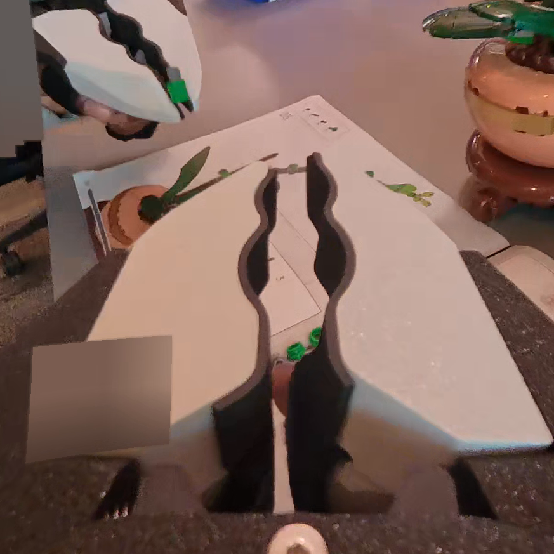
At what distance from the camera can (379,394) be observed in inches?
2.80

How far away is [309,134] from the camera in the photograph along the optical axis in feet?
1.082

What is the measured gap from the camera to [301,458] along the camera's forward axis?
0.591 ft

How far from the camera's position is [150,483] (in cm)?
6.3

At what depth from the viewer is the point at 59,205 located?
0.332 meters

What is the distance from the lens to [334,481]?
0.171m

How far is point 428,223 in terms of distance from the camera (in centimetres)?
10.0

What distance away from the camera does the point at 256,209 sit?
10.5 centimetres

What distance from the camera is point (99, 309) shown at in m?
0.085
